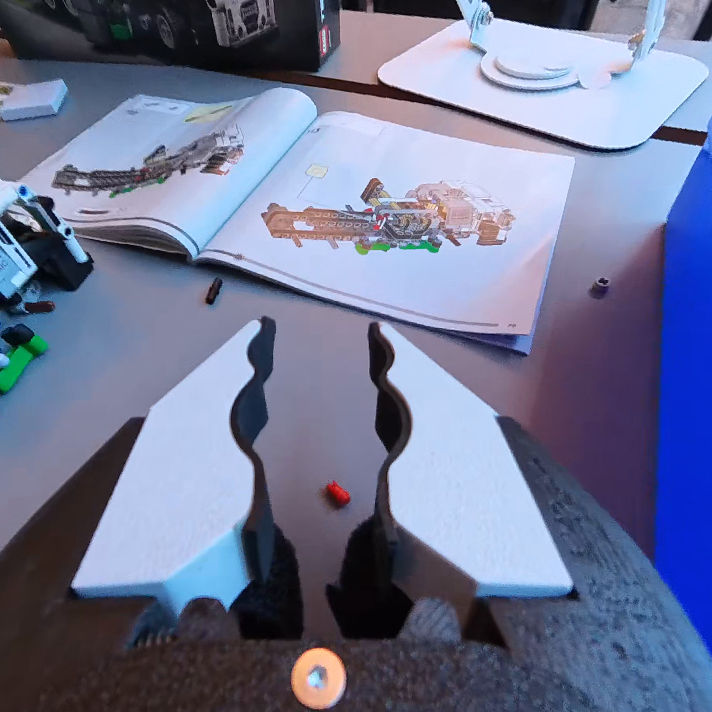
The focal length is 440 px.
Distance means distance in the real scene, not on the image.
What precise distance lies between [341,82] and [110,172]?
21.6cm

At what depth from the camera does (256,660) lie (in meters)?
0.049

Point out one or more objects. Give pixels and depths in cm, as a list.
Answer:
- white stand (542, 88): 36.6 cm
- small black pin (214, 290): 24.6 cm

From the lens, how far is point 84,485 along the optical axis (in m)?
0.074

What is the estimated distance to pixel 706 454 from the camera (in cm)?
14.5

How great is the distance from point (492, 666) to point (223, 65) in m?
0.520

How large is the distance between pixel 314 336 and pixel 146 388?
0.088 m

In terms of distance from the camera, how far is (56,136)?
14.60 inches

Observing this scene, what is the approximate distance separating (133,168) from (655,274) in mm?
348

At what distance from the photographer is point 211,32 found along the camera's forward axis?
16.29 inches

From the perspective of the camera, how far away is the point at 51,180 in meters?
0.321

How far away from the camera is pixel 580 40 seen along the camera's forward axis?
16.48 inches

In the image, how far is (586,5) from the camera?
1144 millimetres

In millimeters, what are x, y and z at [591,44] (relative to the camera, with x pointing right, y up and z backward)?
(200, 268, -413)

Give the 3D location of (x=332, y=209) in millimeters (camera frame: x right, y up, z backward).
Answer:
(-17, 91, -283)
